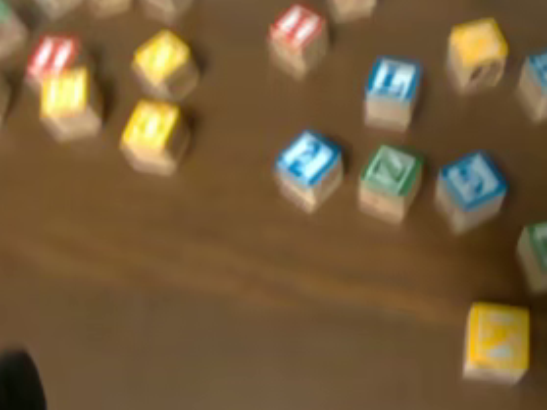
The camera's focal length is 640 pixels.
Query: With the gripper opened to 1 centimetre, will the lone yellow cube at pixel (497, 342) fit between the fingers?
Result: no
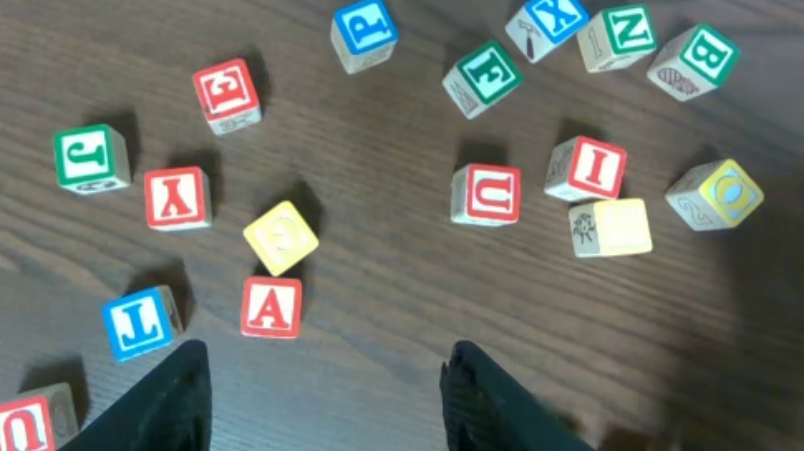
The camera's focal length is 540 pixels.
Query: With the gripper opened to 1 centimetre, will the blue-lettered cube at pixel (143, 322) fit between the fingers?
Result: no
